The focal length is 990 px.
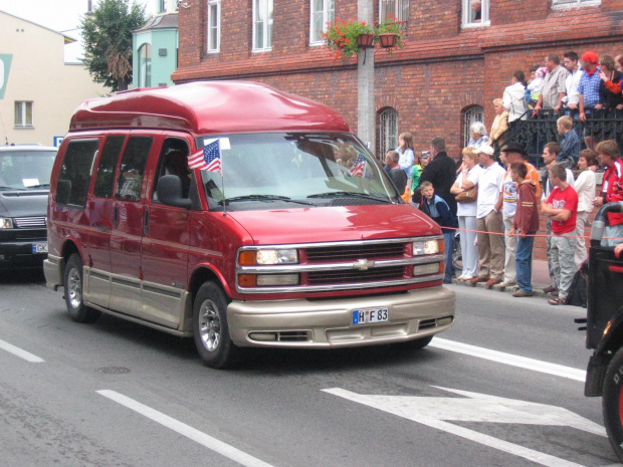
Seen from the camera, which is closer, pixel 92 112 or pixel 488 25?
pixel 92 112

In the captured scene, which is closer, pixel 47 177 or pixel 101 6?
pixel 47 177

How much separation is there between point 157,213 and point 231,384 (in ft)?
6.82

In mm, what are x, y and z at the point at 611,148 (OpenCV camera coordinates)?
(3755, -1069, 12398)

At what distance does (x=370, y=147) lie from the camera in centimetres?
1788

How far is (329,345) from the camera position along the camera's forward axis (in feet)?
26.4

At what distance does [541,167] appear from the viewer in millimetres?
18094

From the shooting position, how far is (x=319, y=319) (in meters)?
7.91

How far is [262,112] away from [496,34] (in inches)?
465

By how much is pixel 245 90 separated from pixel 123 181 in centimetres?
164

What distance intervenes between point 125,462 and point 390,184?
4426 millimetres

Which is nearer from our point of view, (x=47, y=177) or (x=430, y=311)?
(x=430, y=311)

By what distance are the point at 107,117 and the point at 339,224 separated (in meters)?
3.75

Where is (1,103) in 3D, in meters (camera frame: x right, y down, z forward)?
(-18.28, -7.64, 58.41)

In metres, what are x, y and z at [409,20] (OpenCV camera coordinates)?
(2.32, -5.05, 23.50)

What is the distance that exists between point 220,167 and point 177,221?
66 centimetres

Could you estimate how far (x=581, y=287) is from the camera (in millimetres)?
9078

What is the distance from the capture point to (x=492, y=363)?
884 centimetres

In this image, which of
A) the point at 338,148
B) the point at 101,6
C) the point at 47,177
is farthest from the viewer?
the point at 101,6

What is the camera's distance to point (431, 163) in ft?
50.5

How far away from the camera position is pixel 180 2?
32.5 meters

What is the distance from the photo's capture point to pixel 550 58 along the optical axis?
55.7ft

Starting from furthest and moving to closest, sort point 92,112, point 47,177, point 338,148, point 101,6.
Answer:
point 101,6, point 47,177, point 92,112, point 338,148
